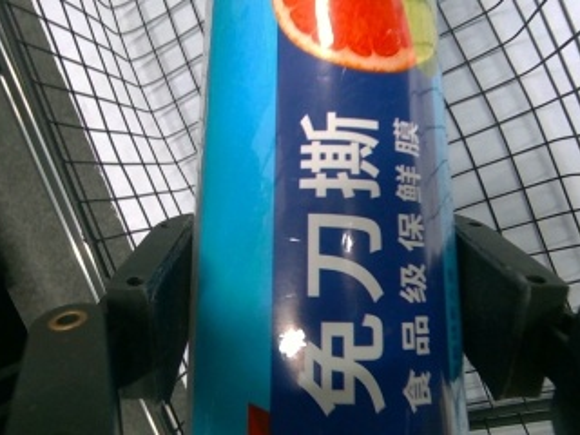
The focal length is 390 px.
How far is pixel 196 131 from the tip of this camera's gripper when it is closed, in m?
0.099

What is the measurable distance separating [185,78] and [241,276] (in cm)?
14.4

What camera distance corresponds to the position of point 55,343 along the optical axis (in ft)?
0.195

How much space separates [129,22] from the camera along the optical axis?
7.36 inches

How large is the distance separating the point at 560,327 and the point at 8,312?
143.2cm

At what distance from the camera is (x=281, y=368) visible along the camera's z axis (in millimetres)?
62

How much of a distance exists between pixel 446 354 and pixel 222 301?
41 mm

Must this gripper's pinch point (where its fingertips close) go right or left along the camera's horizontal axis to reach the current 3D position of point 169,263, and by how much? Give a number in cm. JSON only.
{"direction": "left", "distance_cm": 2.9}

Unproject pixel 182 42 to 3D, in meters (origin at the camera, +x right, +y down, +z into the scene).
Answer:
(-0.051, -0.082, 0.181)

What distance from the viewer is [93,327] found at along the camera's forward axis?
0.207 feet

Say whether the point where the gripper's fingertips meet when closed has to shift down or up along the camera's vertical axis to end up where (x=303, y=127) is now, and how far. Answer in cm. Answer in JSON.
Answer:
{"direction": "up", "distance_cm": 2.3}

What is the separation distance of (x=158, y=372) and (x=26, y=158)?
4.235 feet

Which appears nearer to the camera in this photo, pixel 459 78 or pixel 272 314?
pixel 272 314

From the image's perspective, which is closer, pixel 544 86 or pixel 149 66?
pixel 544 86

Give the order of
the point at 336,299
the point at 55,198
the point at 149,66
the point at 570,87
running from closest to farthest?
the point at 336,299, the point at 570,87, the point at 149,66, the point at 55,198

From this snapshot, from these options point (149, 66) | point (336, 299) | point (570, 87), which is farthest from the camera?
point (149, 66)

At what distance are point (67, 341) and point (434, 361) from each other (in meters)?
0.060

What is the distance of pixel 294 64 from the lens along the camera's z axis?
7.0 centimetres

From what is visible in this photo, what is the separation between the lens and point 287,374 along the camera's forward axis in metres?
0.061

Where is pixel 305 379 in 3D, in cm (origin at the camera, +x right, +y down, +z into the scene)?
(0.2, 2.5, 6.1)

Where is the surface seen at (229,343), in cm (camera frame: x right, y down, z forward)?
(-1.0, 2.1, 6.7)

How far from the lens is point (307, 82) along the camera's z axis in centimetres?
7.0

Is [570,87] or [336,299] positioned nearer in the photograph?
[336,299]

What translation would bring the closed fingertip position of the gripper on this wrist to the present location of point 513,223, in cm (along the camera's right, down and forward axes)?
(8.0, -0.5, 4.0)

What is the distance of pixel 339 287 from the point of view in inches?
2.50

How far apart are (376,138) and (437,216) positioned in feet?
0.062

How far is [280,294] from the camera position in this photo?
0.064m
